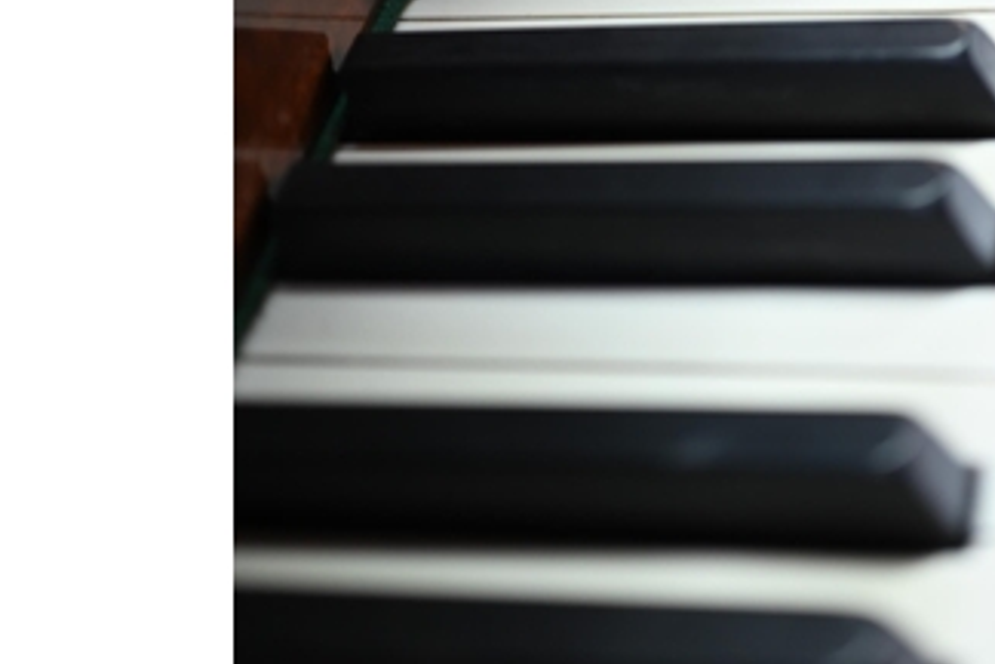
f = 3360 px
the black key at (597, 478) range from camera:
0.395 m.
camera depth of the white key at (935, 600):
0.384 m.
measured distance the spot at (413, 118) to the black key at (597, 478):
0.085 m.
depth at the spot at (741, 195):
0.426 m.
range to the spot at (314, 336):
0.434 m.
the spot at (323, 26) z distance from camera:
0.468 m.
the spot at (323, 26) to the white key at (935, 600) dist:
0.132 m.
